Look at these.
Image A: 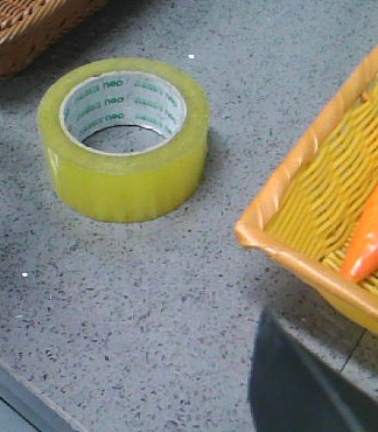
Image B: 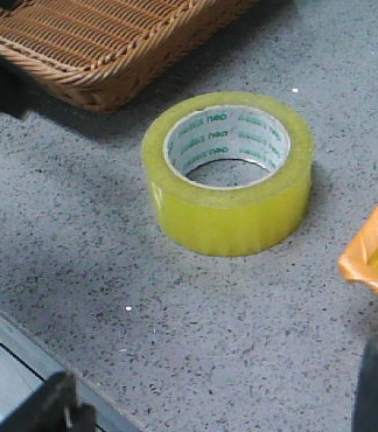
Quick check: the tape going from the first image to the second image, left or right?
right
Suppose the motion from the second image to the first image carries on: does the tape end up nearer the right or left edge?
left
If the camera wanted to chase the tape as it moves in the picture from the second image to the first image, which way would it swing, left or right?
left
